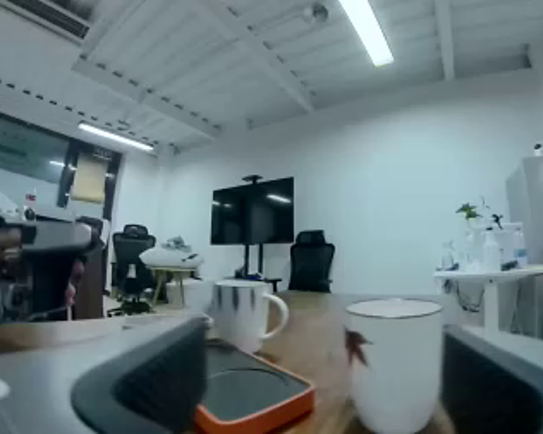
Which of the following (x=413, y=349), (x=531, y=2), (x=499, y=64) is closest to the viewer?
(x=413, y=349)

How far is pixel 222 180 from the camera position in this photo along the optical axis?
4051mm

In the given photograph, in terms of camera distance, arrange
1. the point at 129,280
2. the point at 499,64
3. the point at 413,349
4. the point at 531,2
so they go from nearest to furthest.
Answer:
the point at 413,349 → the point at 531,2 → the point at 499,64 → the point at 129,280

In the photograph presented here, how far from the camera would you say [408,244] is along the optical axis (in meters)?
2.32

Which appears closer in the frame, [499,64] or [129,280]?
[499,64]

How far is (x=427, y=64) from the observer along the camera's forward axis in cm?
229.2

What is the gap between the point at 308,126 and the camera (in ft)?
10.76

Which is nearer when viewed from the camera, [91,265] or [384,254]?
[91,265]

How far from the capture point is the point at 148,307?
314.5 centimetres

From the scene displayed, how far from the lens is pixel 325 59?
2.56m

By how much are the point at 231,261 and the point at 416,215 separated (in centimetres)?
248.7

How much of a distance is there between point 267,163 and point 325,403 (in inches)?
136.93

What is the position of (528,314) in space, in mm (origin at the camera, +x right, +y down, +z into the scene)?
(1805, 757, 1260)

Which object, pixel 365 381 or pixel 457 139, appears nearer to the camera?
pixel 365 381

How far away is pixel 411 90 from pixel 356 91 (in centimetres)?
73.1

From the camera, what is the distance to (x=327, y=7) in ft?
6.25

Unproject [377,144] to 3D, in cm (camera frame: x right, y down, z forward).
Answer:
(116.9, -81.5, 267.1)

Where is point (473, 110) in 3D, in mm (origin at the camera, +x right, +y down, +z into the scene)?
(2055, -1111, 2048)

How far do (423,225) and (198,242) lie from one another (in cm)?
326.5

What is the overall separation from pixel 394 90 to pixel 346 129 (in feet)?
2.51

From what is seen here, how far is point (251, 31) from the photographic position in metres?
2.28

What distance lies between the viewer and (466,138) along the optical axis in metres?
2.07

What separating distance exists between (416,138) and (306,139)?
1.39 m
